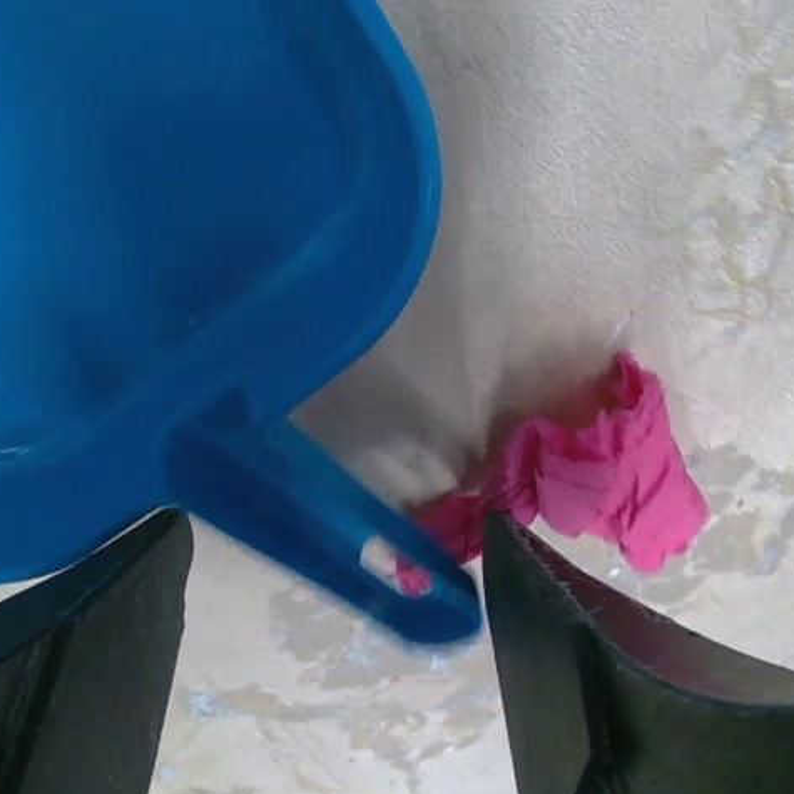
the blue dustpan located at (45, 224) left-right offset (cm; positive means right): -4
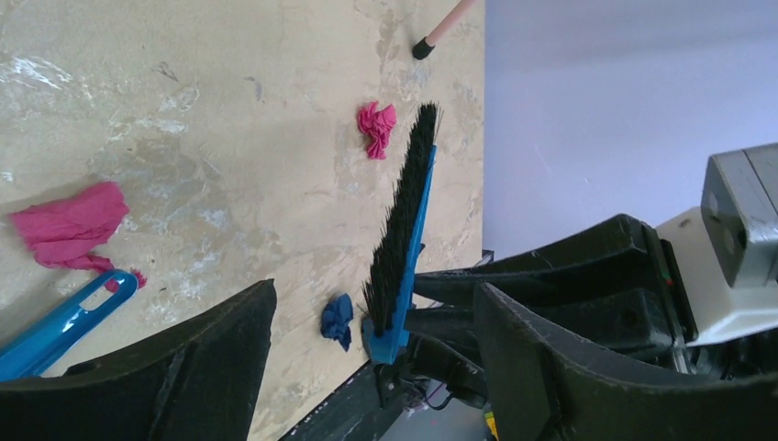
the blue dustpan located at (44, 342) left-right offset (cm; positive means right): -18
